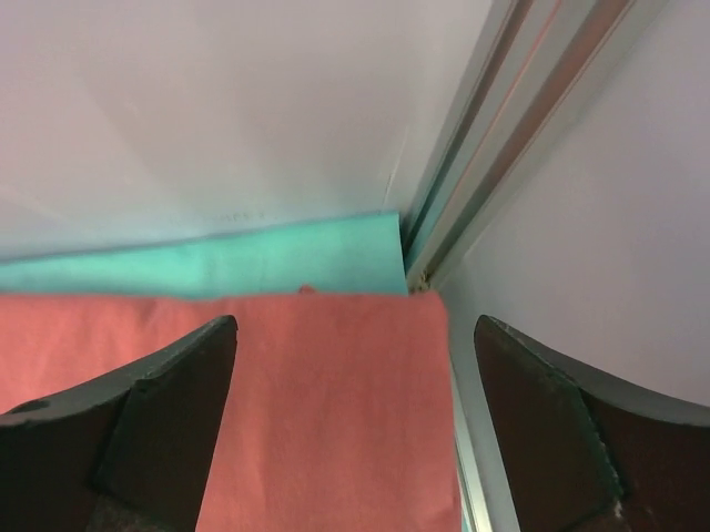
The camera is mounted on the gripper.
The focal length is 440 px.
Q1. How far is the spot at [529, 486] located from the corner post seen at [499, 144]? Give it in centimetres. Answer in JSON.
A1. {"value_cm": 10.7}

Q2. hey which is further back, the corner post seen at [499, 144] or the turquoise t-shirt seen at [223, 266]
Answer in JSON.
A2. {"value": "turquoise t-shirt"}

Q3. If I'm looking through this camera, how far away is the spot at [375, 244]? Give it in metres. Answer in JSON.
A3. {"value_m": 0.244}

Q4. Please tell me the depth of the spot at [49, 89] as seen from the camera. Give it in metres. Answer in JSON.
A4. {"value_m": 0.132}

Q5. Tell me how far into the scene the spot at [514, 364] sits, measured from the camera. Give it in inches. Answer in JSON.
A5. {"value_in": 4.5}

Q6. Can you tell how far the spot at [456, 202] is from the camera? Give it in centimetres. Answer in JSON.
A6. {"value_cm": 18.8}

